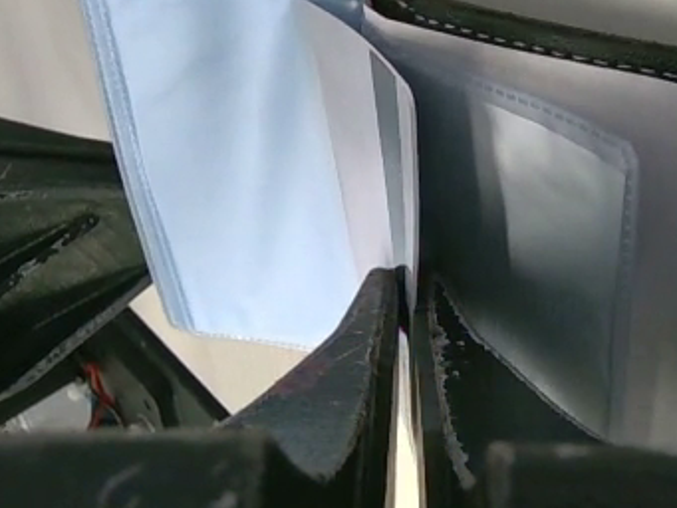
I'm trying to figure out how much farther back point [94, 292] is than point [626, 124]. Any idea?
=> 10.9 cm
What's the additional depth of point [632, 393] compared with point [602, 12]?
=> 2.9 cm
What is the distance between point [602, 12] and point [350, 340], measured point to point?
=> 5.6 cm
How much is the distance from point [94, 292] to point [626, 124]?
=> 15.1 cm
How far back from the lens is point [384, 249]?
=> 15.1 cm
please estimate depth for point [314, 409]
=> 8.5 cm
Measure the straight-line distance from point [384, 249] to point [314, 409].
=> 7.0 cm
